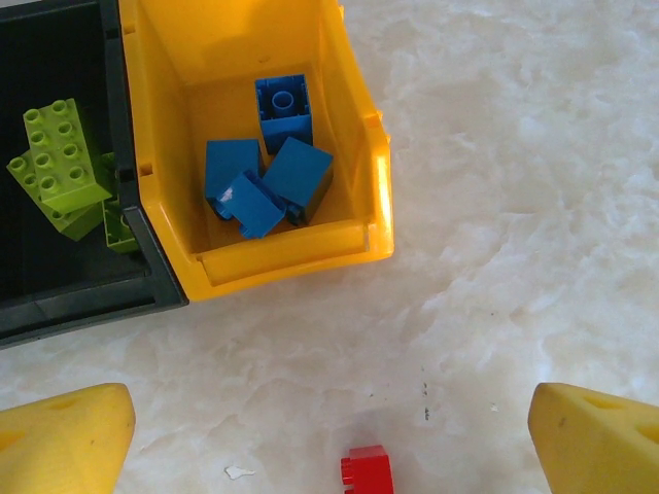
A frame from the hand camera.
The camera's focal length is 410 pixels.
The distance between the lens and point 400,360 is 24.5 cm.
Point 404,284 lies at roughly 25.9 cm from the camera.
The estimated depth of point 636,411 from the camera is 7.6 cm.
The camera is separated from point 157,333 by 25.1 cm.
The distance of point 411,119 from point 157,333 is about 22.6 cm.
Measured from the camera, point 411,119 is 29.4 cm away.
